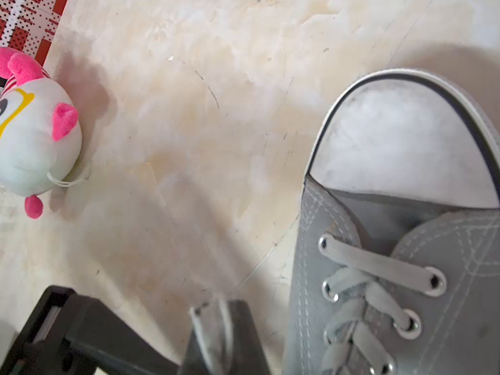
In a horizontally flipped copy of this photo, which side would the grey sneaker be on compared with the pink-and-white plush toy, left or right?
Left
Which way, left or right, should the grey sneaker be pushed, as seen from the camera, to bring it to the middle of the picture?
Left
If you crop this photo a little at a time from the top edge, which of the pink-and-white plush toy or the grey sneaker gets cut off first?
The pink-and-white plush toy
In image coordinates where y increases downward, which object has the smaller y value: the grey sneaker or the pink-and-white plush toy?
The pink-and-white plush toy
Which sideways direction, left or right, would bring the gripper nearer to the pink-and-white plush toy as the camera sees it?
Left
